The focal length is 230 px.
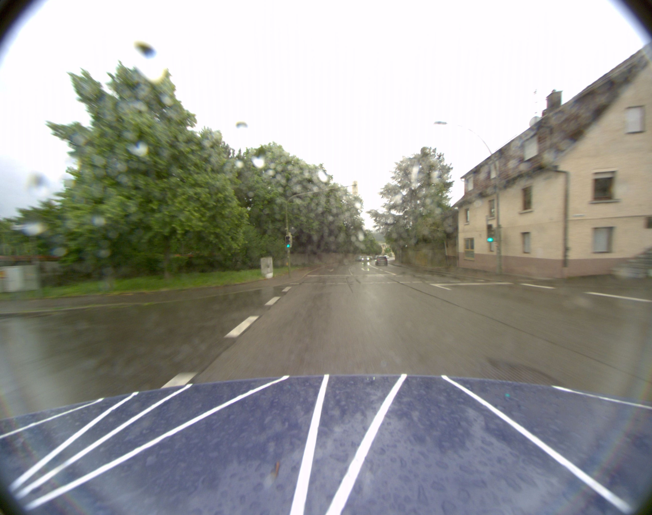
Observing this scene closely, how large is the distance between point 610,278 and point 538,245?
2888 millimetres

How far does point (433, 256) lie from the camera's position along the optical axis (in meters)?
26.5

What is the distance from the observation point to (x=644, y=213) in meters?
10.2

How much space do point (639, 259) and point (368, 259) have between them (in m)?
45.8

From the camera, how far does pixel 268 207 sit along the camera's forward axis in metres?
25.1

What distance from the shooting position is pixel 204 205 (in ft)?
33.7

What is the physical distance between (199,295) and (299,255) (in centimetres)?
2483

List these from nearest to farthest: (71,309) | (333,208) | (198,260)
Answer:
(71,309) → (198,260) → (333,208)

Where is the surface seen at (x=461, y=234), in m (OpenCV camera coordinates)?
(13.01, -2.43, 22.17)

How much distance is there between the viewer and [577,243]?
35.1ft

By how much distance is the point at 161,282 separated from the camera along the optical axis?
1210cm

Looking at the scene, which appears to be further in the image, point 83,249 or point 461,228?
point 461,228

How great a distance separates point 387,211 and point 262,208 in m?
23.8

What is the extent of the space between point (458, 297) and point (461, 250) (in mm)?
15903

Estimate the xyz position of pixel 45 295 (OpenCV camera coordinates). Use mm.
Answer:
(-11264, 1433, 9151)

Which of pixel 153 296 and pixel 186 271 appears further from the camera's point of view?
pixel 186 271

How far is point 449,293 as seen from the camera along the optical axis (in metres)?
9.76

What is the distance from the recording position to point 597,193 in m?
12.0

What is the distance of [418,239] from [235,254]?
23.8m

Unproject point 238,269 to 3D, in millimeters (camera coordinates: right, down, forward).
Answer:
(-7281, 810, 18724)

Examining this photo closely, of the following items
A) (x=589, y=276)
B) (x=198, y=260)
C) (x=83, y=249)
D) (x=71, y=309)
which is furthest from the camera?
(x=198, y=260)

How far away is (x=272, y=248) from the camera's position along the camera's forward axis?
890 inches
